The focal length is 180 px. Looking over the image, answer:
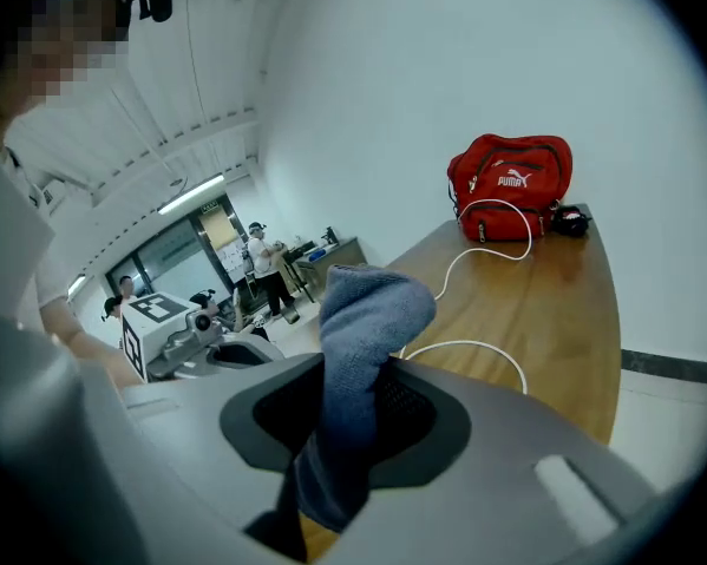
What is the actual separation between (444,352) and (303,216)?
8.303ft

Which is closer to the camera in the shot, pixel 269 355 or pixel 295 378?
pixel 295 378

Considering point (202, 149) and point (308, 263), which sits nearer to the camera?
point (308, 263)

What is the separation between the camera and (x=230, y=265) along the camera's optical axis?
3603mm

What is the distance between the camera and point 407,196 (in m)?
0.925

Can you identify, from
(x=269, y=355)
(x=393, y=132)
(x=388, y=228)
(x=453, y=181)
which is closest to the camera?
(x=269, y=355)

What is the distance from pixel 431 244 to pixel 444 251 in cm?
10.6

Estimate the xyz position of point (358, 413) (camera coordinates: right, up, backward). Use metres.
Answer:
(0.003, -0.070, -0.085)

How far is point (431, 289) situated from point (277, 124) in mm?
2406

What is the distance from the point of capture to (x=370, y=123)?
0.788m

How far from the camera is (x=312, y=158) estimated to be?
4.677ft

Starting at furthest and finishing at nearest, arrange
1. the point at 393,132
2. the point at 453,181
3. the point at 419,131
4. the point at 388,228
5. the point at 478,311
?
the point at 388,228 → the point at 393,132 → the point at 419,131 → the point at 453,181 → the point at 478,311

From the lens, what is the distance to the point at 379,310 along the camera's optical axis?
0.095 m

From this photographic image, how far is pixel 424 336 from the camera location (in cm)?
28.4

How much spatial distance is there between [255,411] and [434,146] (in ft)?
3.112

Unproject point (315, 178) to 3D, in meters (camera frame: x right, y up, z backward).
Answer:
(-0.377, 1.037, -1.594)

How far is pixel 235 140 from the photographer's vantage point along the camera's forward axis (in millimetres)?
2190

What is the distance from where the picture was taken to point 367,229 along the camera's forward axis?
141.9cm

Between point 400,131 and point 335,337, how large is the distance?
1014mm

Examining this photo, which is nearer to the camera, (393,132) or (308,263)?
(393,132)

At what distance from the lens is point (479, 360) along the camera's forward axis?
0.652 feet

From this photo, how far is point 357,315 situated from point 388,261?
1.380 m

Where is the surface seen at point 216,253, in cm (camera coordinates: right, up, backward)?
(-311.1, 62.4, -342.1)
